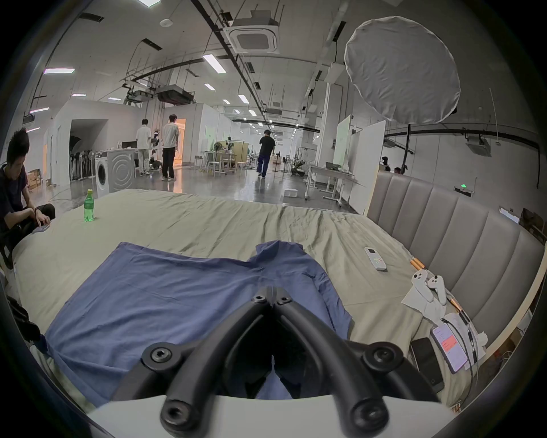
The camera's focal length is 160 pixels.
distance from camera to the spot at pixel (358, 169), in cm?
About 299.1 cm

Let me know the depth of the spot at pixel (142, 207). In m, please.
About 0.692 m

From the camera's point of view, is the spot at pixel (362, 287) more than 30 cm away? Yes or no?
Yes

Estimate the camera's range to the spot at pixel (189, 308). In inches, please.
About 10.5 in

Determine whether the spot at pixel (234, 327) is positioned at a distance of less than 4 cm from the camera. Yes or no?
No

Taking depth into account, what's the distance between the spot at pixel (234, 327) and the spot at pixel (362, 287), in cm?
About 44.9 cm

